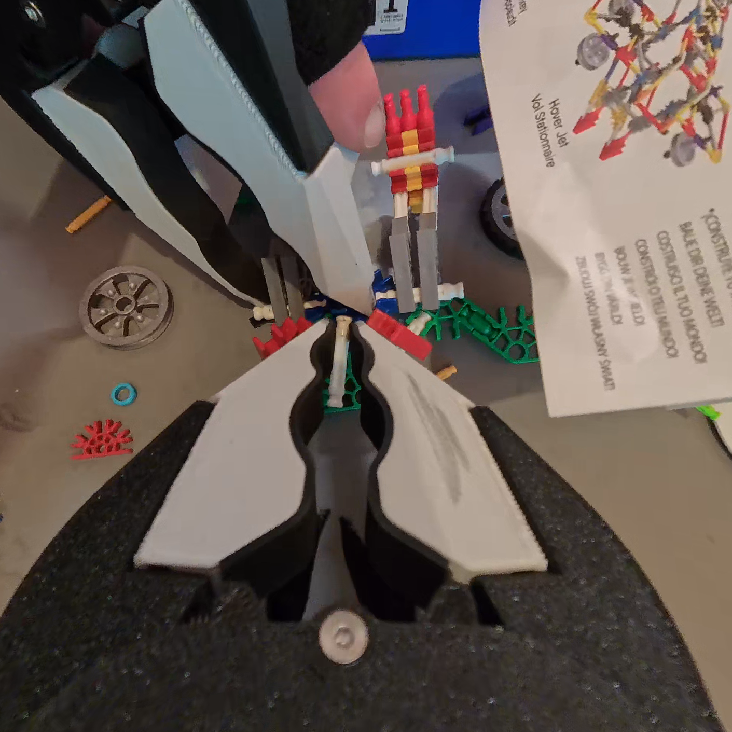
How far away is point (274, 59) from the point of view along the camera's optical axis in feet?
0.267

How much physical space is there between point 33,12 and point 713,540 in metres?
0.261

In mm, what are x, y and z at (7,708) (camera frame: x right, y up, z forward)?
(-42, -40, 46)

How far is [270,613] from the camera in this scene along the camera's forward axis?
0.147 m

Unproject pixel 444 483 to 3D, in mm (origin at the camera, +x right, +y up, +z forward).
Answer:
(14, -22, 78)

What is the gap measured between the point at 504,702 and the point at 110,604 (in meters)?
0.052

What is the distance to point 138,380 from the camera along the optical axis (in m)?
0.172

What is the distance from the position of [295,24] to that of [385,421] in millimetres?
89

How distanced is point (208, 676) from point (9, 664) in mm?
26

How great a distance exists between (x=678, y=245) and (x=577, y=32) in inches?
2.43

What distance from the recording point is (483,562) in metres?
0.065

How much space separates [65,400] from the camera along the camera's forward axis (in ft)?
0.550

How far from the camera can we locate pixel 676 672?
5.4 centimetres

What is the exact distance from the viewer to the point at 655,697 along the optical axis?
0.051 m

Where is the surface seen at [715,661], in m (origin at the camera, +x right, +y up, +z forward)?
(0.121, -0.104, 0.152)

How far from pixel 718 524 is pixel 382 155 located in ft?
0.706

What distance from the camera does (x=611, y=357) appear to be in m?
0.089

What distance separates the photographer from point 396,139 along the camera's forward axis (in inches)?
6.41
